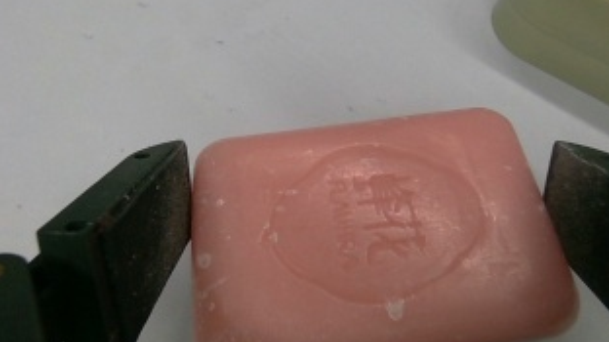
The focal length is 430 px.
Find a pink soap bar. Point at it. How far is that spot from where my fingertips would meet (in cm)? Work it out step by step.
Where the fingertips would meet: pixel (364, 173), depth ~ 11.2 cm
Pink soap bar: pixel (379, 260), depth ~ 8.3 cm
Ahead = object depth - fingertip depth = 8.3 - 11.2 = -2.9 cm
Right of the fingertips ~ 0.1 cm
Down from the fingertips ~ 1.6 cm
Distance = sqrt(ahead**2 + right**2 + down**2) = sqrt((-2.9)**2 + 0.1**2 + 1.6**2) = 3.3 cm
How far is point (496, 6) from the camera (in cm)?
15.1
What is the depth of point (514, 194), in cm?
8.6
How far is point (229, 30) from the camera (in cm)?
15.2
